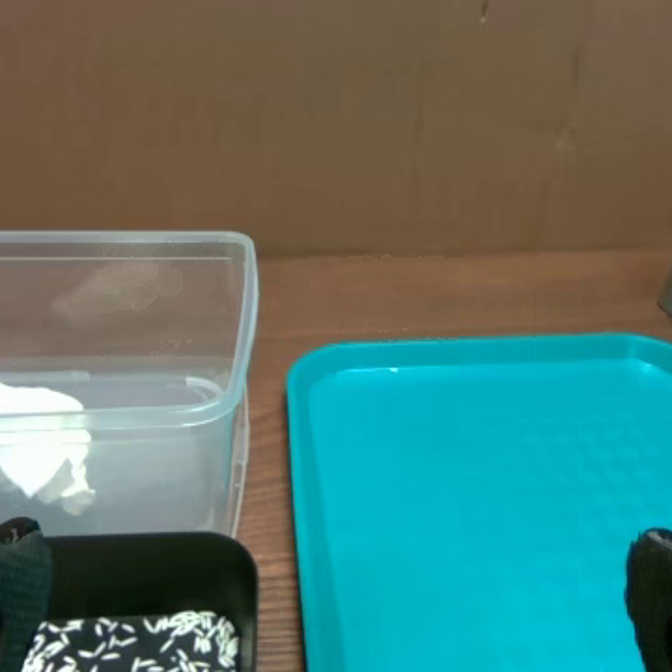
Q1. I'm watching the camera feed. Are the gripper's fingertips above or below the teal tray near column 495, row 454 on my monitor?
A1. below

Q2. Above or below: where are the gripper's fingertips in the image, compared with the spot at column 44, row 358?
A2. below

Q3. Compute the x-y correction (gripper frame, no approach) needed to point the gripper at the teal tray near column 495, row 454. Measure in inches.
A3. right by 3.6 in / down by 5.9 in

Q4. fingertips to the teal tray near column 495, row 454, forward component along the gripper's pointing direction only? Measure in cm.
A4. 22.5 cm

